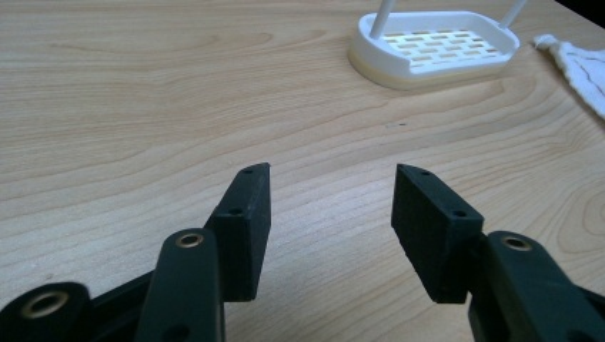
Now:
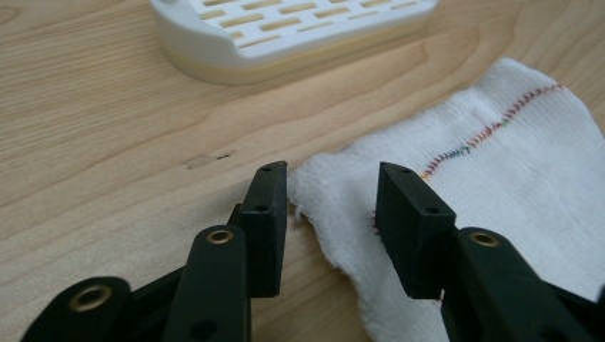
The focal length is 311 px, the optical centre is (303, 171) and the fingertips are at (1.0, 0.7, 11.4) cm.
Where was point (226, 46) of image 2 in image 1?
[405, 64]
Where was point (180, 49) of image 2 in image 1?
[374, 63]
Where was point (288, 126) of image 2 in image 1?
[432, 115]
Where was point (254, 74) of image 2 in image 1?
[411, 84]
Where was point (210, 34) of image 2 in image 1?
[398, 56]
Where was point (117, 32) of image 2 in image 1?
[325, 52]
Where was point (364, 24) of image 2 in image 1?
[469, 64]
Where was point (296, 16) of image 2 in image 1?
[429, 55]
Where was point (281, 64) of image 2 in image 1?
[424, 81]
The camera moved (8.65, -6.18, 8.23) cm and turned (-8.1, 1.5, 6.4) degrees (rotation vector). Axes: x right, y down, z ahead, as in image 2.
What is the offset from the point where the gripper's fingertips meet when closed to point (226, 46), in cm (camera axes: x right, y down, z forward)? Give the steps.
Same point in image 1: (405, 64)
Lens distortion: small
Corrected for the turn = (405, 64) rotated by (8.1, -1.5, -6.4) degrees = (387, 2)
Disparity in x = 387 - 226 = 161 px
Pixels from centre = 387 - 303 = 84 px
Depth = (focal length * move right - pixels from centre * move ahead) / disparity = (311 * 8.65 - 84 * 8.23) / 161 = (2690.15 - 691.32) / 161 = 1998.83 / 161 = 12.4 cm
Right of the camera = (x - centre x) * depth / focal length = (226 - 303) * 12.4 / 311 = -3.1 cm
Down from the camera = (y - centre y) * depth / focal length = (46 - 171) * 12.4 / 311 = -5.0 cm
From the fingertips = (right, down, depth) - fingertips = (-3.1, -5.0, 12.4) - (1.0, 0.7, 11.4) = (-4.1, -5.7, 1.0) cm
Between the fingers? no
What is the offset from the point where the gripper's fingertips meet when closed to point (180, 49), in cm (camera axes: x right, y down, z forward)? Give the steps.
Same point in image 1: (374, 63)
Lens distortion: small
Corrected for the turn = (374, 63) rotated by (8.1, -1.5, -6.4) degrees = (354, 4)
Disparity in x = 354 - 180 = 174 px
Pixels from centre = 354 - 303 = 51 px
Depth = (focal length * move right - pixels from centre * move ahead) / disparity = (311 * 8.65 - 51 * 8.23) / 174 = (2690.15 - 419.73) / 174 = 2270.42 / 174 = 13.0 cm
Right of the camera = (x - centre x) * depth / focal length = (180 - 303) * 13.0 / 311 = -5.1 cm
Down from the camera = (y - centre y) * depth / focal length = (49 - 171) * 13.0 / 311 = -5.1 cm
From the fingertips = (right, down, depth) - fingertips = (-5.1, -5.1, 13.0) - (1.0, 0.7, 11.4) = (-6.1, -5.8, 1.6) cm
Between the fingers? no
